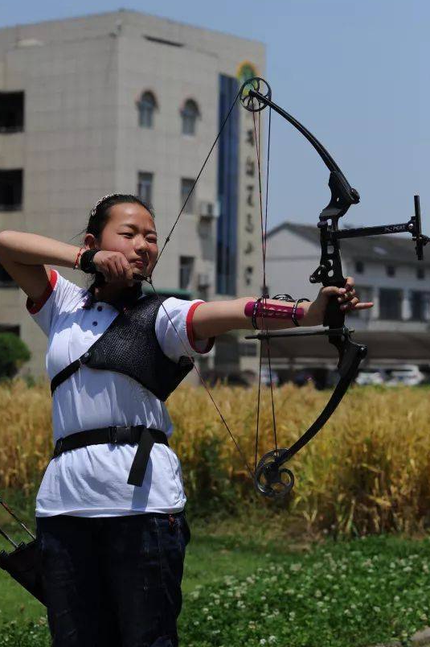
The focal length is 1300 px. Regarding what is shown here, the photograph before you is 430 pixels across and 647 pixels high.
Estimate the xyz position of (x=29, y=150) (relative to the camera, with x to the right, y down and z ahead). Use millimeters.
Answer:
(-8856, -8224, 61656)

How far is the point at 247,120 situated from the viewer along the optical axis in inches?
2690

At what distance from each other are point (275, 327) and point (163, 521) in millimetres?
737

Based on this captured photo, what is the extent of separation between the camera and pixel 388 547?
453 inches

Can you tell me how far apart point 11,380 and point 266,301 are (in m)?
16.4

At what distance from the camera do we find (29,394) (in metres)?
16.7

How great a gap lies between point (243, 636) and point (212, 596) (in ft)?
3.96

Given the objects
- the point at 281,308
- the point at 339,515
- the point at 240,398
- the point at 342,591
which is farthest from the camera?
the point at 240,398

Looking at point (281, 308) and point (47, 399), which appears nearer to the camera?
point (281, 308)

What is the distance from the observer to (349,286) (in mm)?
4141

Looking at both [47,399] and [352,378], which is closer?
[352,378]

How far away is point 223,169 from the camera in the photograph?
223 feet

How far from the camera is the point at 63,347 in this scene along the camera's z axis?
4449 mm

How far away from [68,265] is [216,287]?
62633mm

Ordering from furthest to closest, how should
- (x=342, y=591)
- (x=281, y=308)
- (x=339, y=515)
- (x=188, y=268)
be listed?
(x=188, y=268)
(x=339, y=515)
(x=342, y=591)
(x=281, y=308)

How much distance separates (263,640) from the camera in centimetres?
731

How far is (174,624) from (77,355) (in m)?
0.95

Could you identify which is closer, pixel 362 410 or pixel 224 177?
pixel 362 410

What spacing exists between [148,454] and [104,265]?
2.10 feet

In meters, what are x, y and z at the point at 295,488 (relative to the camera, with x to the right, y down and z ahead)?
(0.81, 1.67, 13.14)

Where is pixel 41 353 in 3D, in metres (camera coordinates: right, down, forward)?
(-7.87, 1.37, 58.65)

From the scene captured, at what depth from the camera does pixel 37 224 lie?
61.7m

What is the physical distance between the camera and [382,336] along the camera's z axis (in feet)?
175
